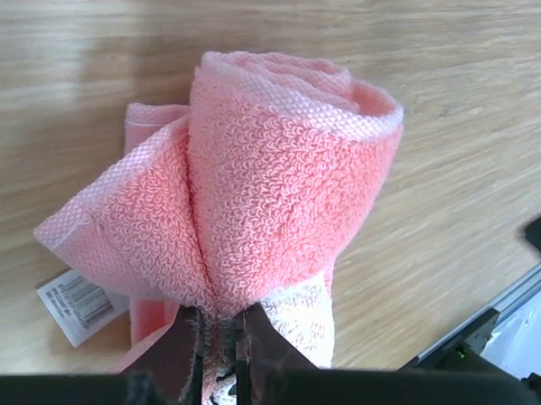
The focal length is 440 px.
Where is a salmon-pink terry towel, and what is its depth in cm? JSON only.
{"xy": [238, 192], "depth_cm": 10.7}
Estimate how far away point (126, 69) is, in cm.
12.8
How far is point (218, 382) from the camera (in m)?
0.122
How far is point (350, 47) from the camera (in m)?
0.181
